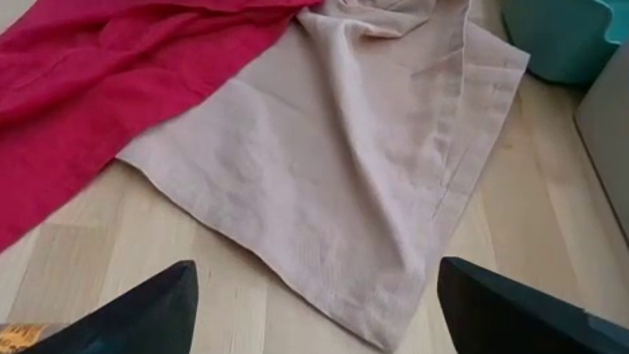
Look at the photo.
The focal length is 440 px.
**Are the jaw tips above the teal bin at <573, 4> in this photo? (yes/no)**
No.

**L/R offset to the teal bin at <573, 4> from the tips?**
Right: 0.191 meters.

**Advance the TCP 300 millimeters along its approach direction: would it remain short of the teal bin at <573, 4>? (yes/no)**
No.

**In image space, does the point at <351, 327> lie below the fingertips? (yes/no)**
Yes.

